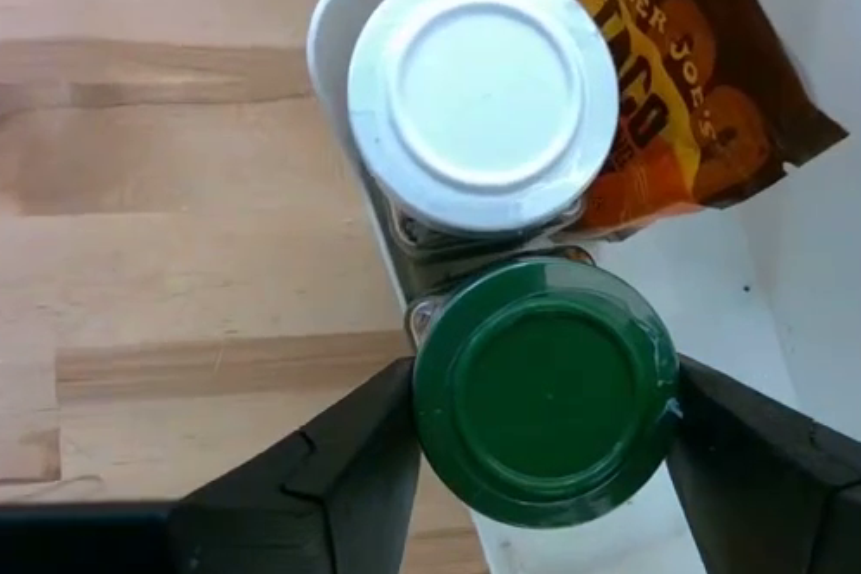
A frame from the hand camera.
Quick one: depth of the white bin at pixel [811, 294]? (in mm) 200 mm
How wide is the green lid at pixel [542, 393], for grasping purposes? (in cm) 4.3 cm
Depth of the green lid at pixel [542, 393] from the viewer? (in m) 0.090 m
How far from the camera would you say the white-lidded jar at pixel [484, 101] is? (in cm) 9.0 cm
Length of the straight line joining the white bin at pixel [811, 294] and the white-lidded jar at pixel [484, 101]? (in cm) 16.2 cm
